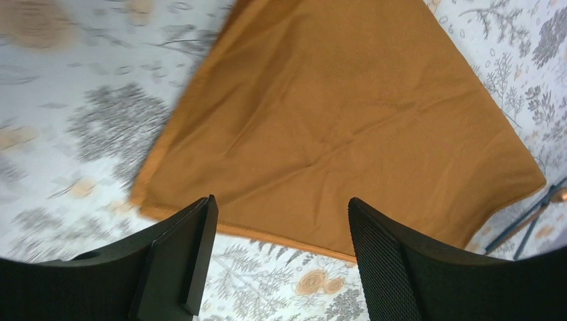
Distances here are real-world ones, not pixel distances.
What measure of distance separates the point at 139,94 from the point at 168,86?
1.8cm

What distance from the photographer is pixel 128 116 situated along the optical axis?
17.5 cm

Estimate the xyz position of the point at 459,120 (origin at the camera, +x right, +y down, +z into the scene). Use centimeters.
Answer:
(19.1, -4.8, 31.1)

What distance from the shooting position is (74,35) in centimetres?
14.7

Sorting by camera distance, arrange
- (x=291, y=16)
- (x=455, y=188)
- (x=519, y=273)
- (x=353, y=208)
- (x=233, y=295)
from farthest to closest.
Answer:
1. (x=455, y=188)
2. (x=233, y=295)
3. (x=291, y=16)
4. (x=353, y=208)
5. (x=519, y=273)

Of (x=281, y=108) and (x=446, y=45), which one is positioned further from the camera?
(x=446, y=45)

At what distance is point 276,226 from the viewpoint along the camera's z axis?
268mm

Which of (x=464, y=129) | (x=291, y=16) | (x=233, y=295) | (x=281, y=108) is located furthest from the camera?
(x=464, y=129)

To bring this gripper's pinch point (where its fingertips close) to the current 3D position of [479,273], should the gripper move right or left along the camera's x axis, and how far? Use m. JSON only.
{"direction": "right", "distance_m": 0.035}

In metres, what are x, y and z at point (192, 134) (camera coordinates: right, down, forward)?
(-0.063, -0.020, 0.196)

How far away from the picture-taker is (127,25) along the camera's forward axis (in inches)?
6.07

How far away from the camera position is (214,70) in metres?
0.183

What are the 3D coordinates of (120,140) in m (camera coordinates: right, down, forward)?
(-0.103, -0.015, 0.179)

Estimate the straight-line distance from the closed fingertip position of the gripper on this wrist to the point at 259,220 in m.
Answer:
0.114

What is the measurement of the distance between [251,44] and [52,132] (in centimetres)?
12.7

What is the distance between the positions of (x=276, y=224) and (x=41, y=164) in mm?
178

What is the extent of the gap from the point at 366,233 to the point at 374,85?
0.536 feet

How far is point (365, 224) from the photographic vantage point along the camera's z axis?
0.116m

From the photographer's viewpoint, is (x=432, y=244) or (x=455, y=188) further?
(x=455, y=188)

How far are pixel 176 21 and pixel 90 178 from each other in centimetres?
11.2

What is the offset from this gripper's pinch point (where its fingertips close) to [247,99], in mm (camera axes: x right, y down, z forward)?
(-24, -64, 52)

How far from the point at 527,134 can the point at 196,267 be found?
46.6 cm

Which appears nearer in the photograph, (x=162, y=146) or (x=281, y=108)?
(x=162, y=146)

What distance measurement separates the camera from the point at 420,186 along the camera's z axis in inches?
13.30

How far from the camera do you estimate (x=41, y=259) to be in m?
0.192

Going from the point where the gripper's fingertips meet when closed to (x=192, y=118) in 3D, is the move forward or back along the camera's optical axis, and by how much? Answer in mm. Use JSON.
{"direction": "forward", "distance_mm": 42}

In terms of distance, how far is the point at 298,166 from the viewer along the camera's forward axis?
9.74 inches
